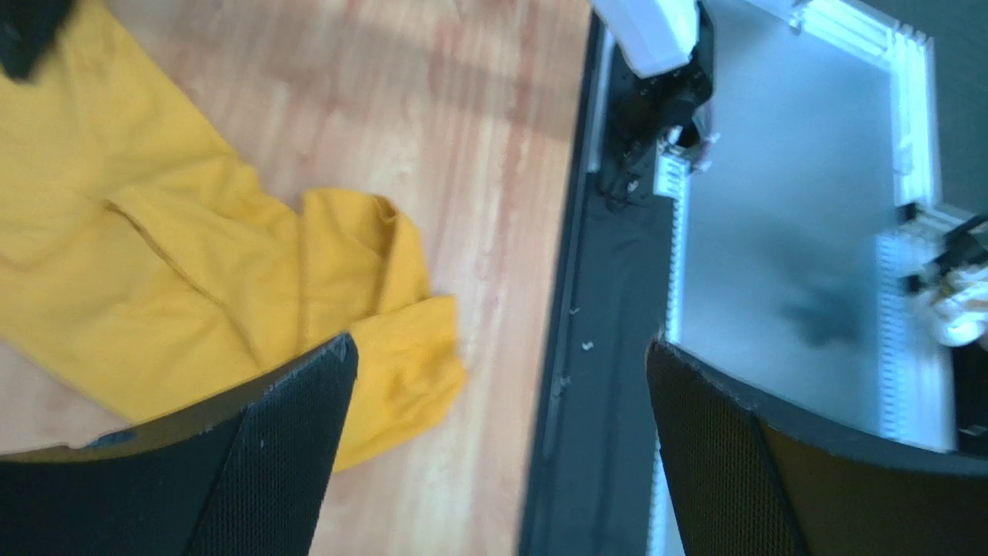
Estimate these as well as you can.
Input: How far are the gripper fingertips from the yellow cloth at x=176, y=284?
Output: ~36.8 centimetres
